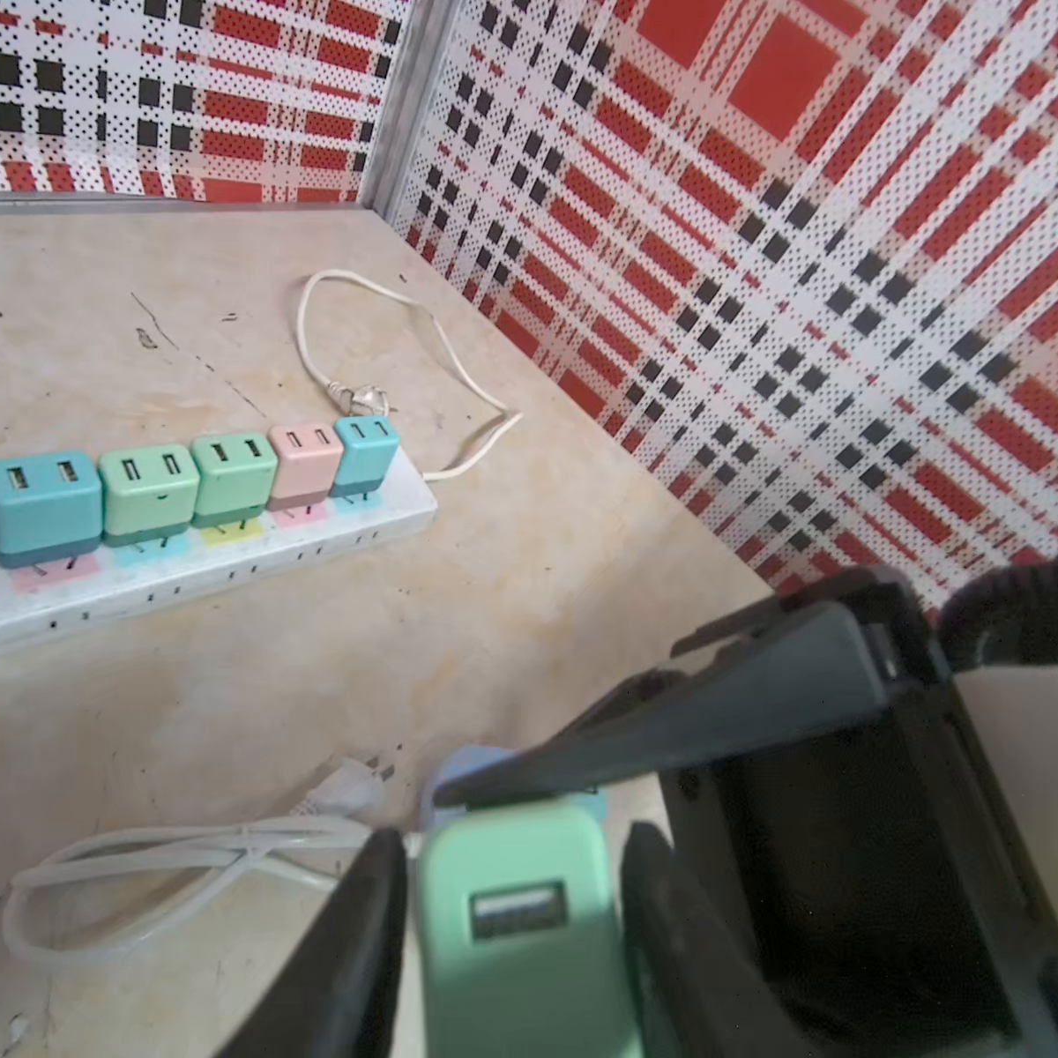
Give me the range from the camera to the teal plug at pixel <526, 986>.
7.1 centimeters or so.
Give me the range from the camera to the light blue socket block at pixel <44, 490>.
25.9 centimeters or so.
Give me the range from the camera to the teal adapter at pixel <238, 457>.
32.0 centimeters or so.
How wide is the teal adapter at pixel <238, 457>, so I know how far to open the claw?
It measures about 3.7 centimeters.
